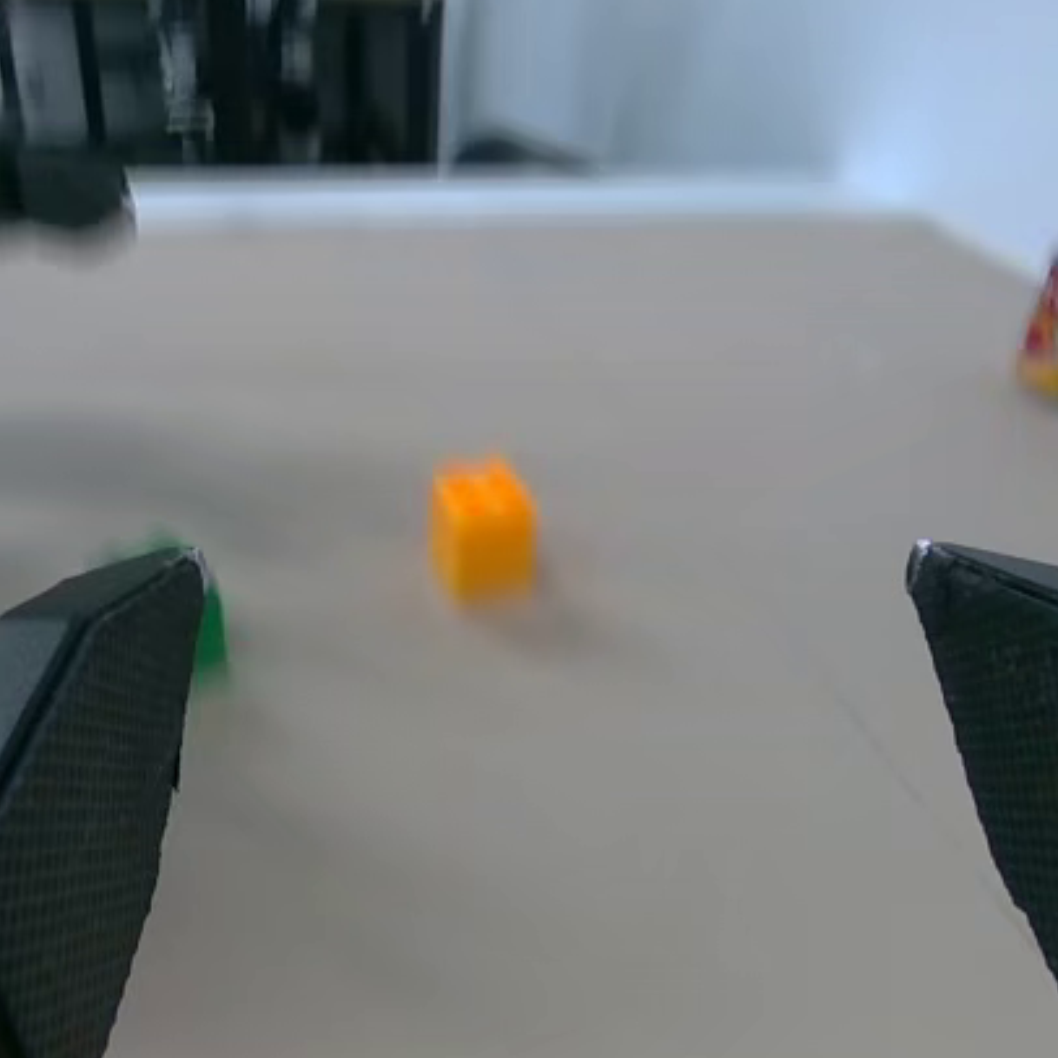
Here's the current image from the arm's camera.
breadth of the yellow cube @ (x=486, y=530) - 4 cm
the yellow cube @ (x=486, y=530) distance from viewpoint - 34 cm
